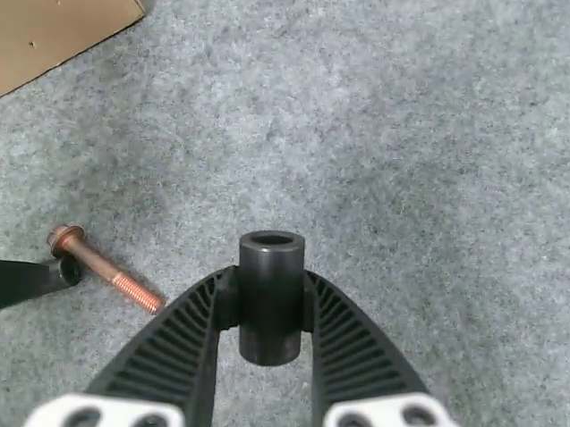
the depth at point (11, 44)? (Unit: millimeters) I'd say 239 millimeters.
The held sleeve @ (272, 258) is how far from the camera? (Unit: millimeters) 115 millimeters, roughly.
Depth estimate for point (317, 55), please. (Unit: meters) Point (317, 55) sits about 0.247 meters away.
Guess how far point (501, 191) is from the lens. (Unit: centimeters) Around 21.4 centimeters.
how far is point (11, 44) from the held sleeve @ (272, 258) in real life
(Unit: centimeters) Just about 23.0 centimeters.
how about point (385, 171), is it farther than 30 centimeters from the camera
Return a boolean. False
